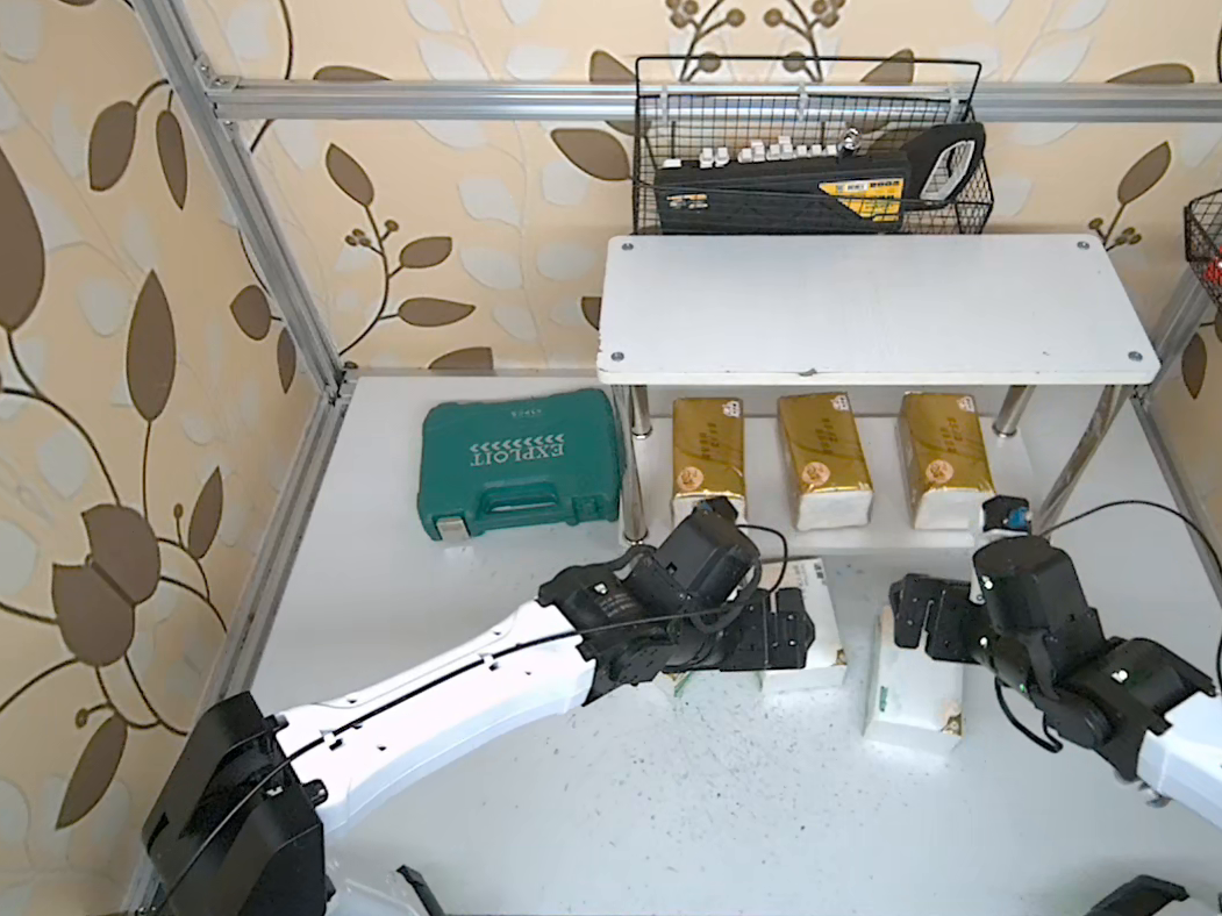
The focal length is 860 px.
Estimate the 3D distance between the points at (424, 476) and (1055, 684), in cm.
74.9
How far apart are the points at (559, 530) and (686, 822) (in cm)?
38.1
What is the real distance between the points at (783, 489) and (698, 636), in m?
0.415
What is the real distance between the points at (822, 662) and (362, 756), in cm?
54.8
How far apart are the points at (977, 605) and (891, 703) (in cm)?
18.7
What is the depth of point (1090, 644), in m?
0.615
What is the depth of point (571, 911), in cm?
79.8
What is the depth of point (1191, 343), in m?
1.182
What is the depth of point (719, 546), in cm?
59.5
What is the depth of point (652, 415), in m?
1.069
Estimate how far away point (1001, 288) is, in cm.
82.5
